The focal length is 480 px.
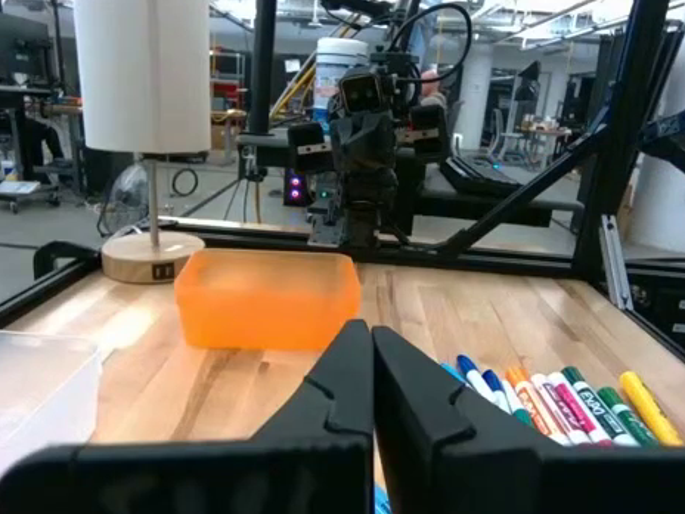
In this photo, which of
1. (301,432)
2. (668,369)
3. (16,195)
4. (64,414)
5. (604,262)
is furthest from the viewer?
(16,195)

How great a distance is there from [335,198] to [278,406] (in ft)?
1.258

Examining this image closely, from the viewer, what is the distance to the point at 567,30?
377.9cm

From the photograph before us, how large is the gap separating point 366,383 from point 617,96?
2.333 feet

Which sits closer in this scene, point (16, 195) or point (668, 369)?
point (668, 369)

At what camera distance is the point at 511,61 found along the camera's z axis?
13.029 feet

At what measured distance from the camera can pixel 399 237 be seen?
701 millimetres

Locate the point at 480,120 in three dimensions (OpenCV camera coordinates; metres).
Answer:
(1.081, -1.070, 3.777)

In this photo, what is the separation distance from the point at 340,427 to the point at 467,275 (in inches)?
24.51

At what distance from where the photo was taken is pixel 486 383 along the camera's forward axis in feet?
1.274

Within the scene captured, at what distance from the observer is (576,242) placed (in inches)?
26.96

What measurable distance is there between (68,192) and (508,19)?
3645 millimetres

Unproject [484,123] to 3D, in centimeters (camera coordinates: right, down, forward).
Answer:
(113.5, -106.5, 384.2)

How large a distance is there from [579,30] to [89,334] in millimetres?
4321

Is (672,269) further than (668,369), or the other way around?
(672,269)

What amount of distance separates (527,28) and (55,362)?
4.286 metres

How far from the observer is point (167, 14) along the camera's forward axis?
18.51 inches

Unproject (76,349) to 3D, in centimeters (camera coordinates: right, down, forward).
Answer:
(-19.7, 6.8, 34.5)

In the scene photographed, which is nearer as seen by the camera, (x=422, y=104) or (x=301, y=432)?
(x=301, y=432)

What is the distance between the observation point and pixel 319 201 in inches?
28.73

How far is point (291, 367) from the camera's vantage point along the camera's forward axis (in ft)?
1.344

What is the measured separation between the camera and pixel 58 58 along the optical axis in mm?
3247

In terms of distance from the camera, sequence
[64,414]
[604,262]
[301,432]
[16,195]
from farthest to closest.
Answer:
1. [16,195]
2. [604,262]
3. [64,414]
4. [301,432]
